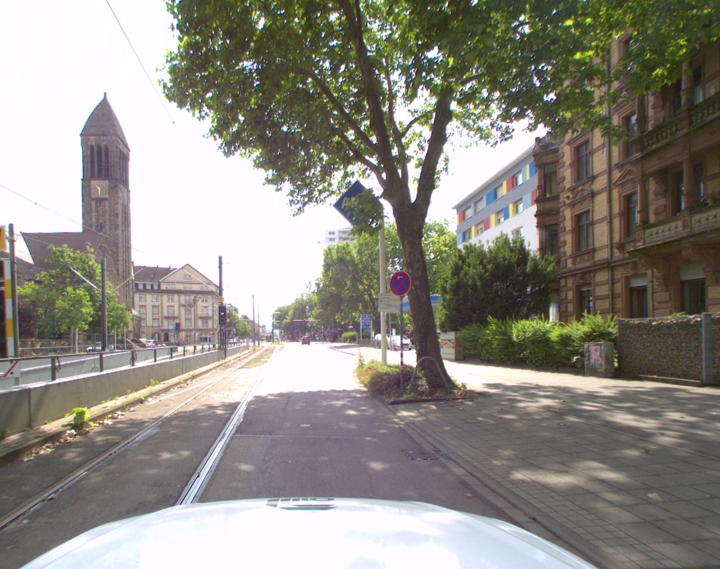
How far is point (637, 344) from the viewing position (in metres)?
13.1

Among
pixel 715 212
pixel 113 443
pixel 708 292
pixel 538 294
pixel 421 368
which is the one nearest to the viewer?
pixel 113 443

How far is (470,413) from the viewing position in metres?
8.08

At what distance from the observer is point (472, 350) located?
71.4 ft

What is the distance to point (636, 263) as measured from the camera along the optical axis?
2057 centimetres

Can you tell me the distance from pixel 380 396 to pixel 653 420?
16.5 ft

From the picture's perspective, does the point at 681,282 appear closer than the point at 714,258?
No

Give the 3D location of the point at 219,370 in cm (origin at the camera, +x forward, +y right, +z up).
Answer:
(1896, -684, -405)

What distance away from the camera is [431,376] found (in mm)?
10659

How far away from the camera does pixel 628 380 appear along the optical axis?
40.2ft

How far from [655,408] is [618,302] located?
15140 mm

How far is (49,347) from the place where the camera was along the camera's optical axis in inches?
1546

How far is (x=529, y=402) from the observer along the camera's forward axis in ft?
28.6

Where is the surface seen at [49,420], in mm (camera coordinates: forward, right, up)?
(6037, -5201, -2201)

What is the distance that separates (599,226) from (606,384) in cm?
1351

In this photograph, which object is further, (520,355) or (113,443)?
(520,355)

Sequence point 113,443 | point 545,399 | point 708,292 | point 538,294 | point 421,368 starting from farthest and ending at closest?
point 538,294
point 708,292
point 421,368
point 545,399
point 113,443

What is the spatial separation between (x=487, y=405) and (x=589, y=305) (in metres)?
21.0

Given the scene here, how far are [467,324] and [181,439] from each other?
64.5 feet

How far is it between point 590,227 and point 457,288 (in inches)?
281

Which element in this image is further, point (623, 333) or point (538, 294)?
point (538, 294)

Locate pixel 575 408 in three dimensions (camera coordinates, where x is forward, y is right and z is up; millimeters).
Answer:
(8006, 3799, -2263)

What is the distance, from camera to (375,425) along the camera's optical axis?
720 cm
